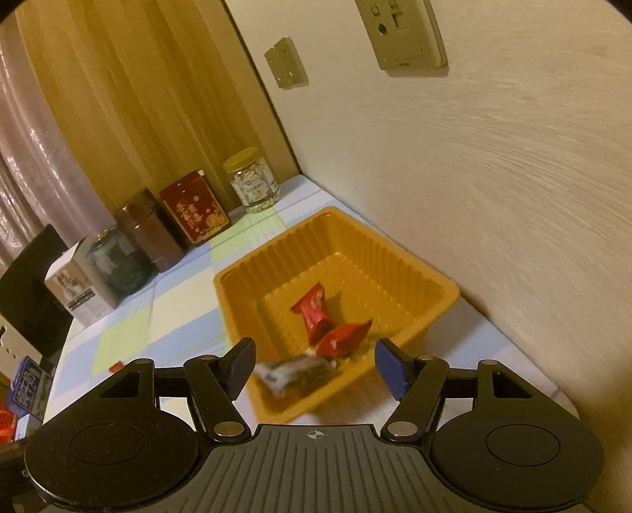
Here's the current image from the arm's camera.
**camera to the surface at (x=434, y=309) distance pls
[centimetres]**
24 cm

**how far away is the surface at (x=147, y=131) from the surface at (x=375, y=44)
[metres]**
0.61 m

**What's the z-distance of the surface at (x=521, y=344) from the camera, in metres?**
0.24 m

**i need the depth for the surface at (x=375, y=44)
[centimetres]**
20 cm

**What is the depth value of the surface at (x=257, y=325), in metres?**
0.40 m

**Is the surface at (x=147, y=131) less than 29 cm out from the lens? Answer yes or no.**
no

